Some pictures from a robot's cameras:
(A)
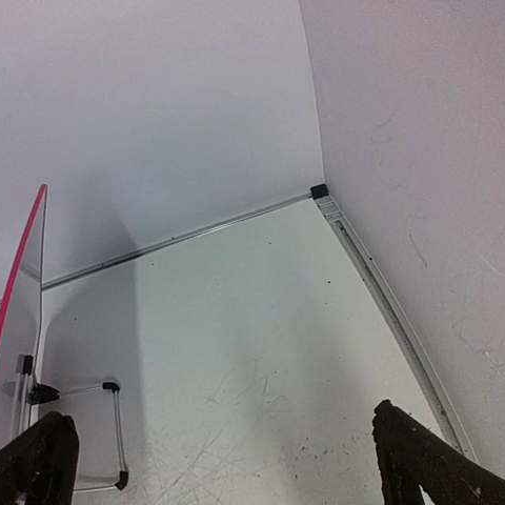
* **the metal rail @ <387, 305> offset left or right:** Right 22 cm.
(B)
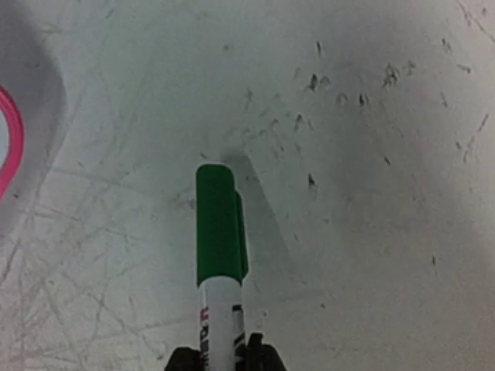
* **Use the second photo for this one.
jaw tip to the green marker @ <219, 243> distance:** 3 cm.
